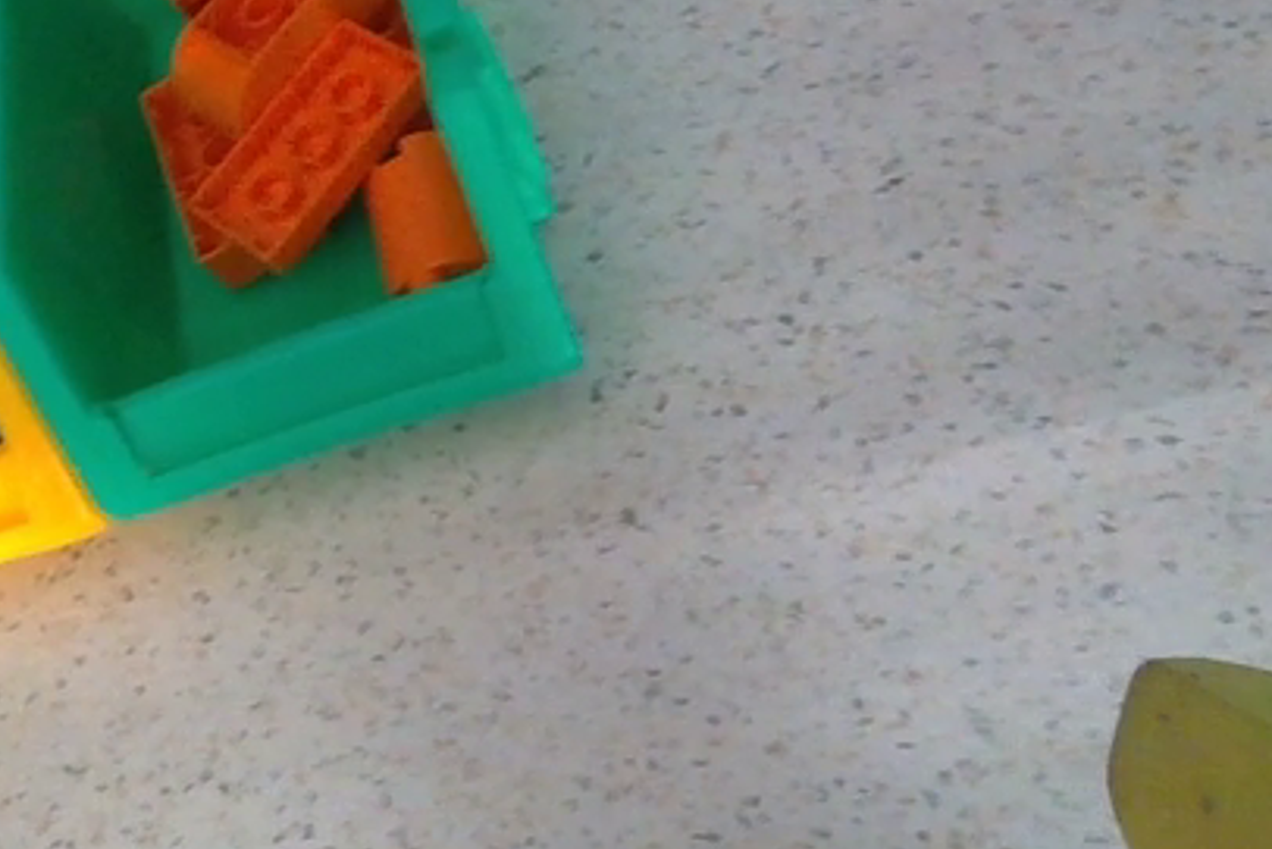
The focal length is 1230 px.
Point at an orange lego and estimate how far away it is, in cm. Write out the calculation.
Pixel: (299, 167)
Opposite edges: (238, 239), (389, 47)
Apparent size = √((389 - 238)² + (239 - 47)²) = 244 px
Real size ≈ 6.2 cm
Depth = focal length × real size / apparent size = 1230 × 6.2 / 244 = 31.3 cm
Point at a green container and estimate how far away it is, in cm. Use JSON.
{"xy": [180, 386], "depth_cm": 27.5}
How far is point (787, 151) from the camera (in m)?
0.31
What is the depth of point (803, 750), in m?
0.25
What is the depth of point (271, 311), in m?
0.33
